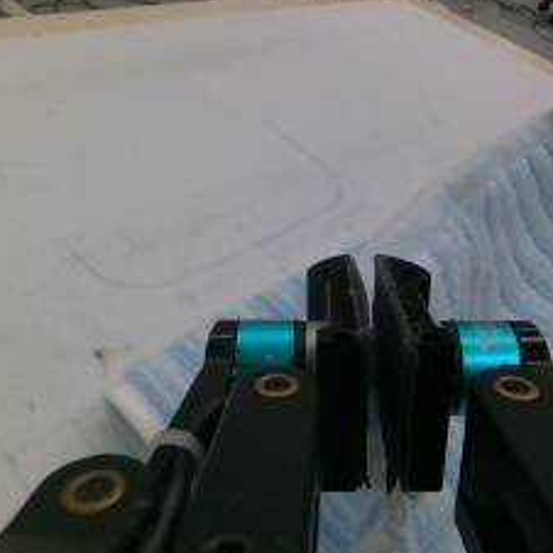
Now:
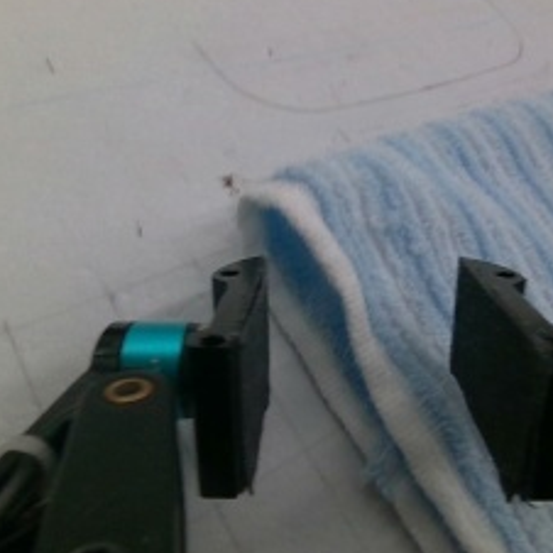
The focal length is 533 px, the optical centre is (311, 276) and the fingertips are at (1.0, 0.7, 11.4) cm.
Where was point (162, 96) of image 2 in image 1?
[46, 298]
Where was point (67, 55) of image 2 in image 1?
out of view
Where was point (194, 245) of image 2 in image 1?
[72, 408]
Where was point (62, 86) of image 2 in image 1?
out of view
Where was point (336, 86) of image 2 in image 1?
[184, 259]
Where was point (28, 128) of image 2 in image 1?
out of view
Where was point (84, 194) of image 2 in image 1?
out of view
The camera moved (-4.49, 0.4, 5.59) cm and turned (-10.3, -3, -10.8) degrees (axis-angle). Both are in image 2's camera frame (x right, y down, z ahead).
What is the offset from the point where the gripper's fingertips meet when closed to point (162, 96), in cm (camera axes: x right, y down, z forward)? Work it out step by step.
Same point in image 1: (46, 298)
Lens distortion: small
Corrected for the turn = (46, 298) rotated by (10.3, 3, 10.8) degrees = (85, 155)
Shift in x = 85 - 162 = -77 px
Pixels from centre = 85 - 311 = -226 px
Depth = (focal length * move right - pixels from centre * move ahead) / shift = (533 * (-4.49) - (-226) * 5.59) / (-77) = (-2393.17 - (-1263.34)) / (-77) = -1129.83 / (-77) = 14.7 cm
Right of the camera = (x - centre x) * depth / focal length = (162 - 311) * 14.7 / 533 = -4.1 cm
Down from the camera = (y - centre y) * depth / focal length = (96 - 276) * 14.7 / 533 = -5.0 cm
From the fingertips = (right, down, depth) - fingertips = (-4.1, -5.0, 14.7) - (1.0, 0.7, 11.4) = (-5.1, -5.7, 3.3) cm
Would closing now pinch that exact spot? no
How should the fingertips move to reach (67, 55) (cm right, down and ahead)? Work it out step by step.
Same point in image 1: out of view, so can't triangulate
Estimated depth ~ 14.4 cm
Right of the camera = (x - centre x) * depth / focal length = (67 - 311) * 14.4 / 533 = -6.6 cm
Down from the camera = (y - centre y) * depth / focal length = (55 - 276) * 14.4 / 533 = -6.0 cm
From the fingertips = (right, down, depth) - fingertips = (-6.6, -6.0, 14.4) - (1.0, 0.7, 11.4) = (-7.6, -6.7, 3.0) cm
Would closing now pinch that exact spot? no
